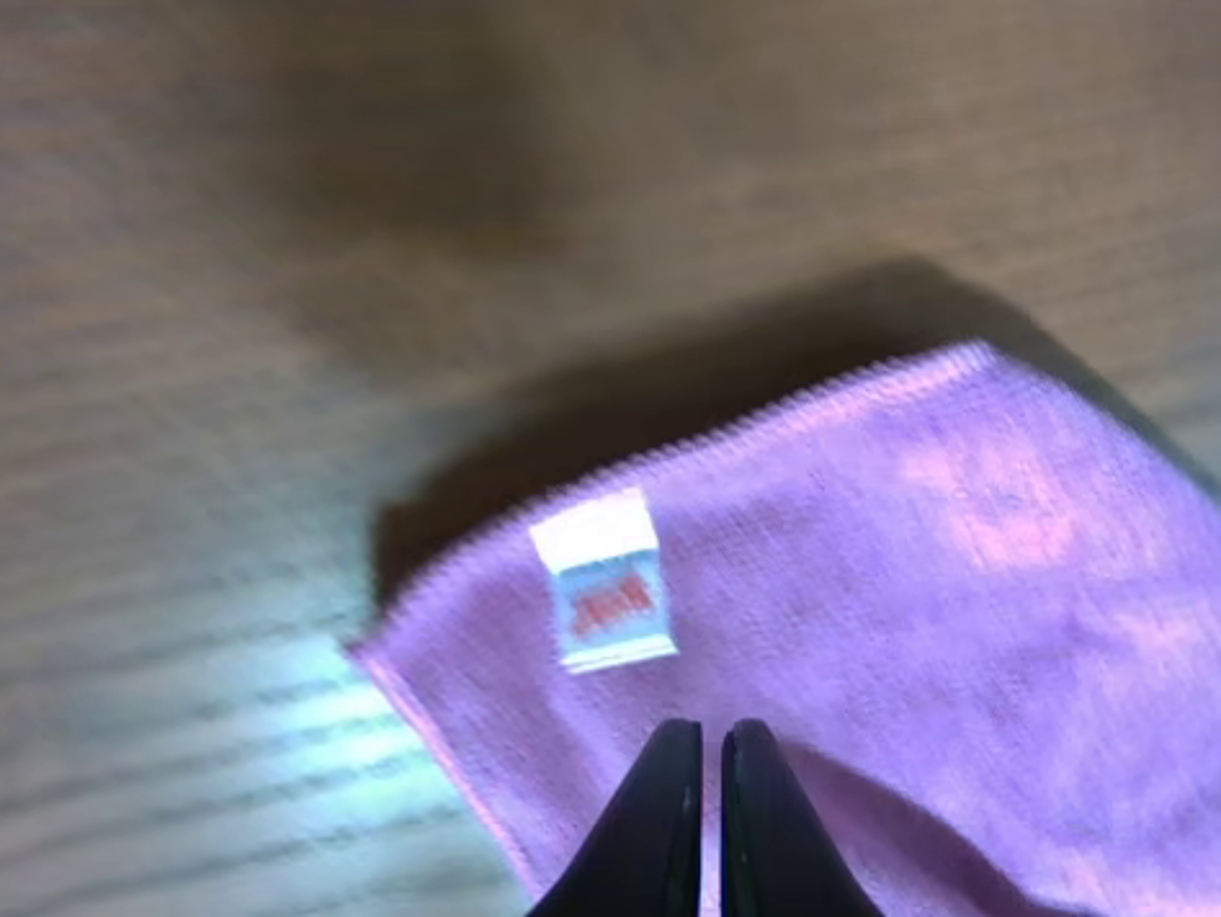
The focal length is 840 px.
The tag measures 2.1 cm across.
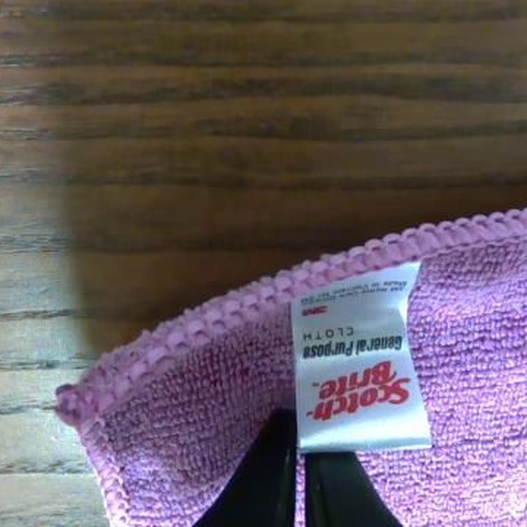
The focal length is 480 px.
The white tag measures 2.0 cm across.
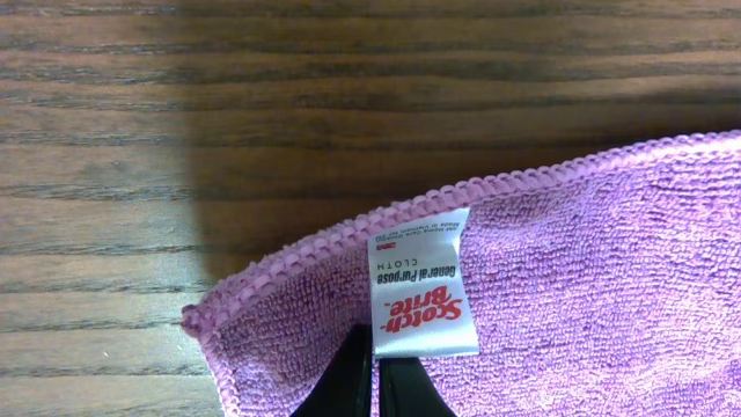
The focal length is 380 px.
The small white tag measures 2.0 cm across.
